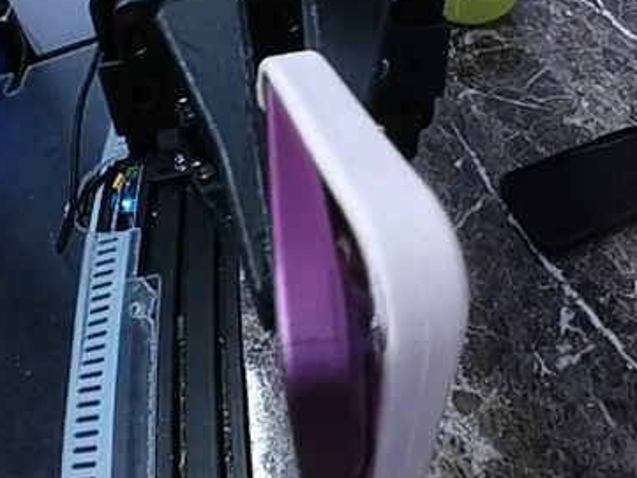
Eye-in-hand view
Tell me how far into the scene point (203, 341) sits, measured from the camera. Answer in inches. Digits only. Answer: 15.4
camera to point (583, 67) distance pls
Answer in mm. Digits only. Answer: 495
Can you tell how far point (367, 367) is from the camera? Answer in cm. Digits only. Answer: 6.7
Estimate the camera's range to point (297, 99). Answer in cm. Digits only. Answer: 9.1
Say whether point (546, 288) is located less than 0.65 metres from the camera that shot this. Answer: yes
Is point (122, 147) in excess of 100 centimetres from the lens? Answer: no
